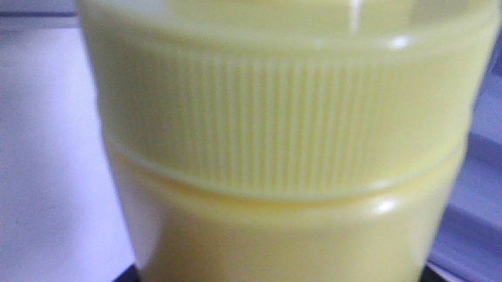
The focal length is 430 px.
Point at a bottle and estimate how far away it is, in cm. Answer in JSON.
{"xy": [285, 109], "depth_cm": 5.3}
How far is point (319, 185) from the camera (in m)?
0.061
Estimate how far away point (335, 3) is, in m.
0.073
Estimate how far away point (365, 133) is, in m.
0.059
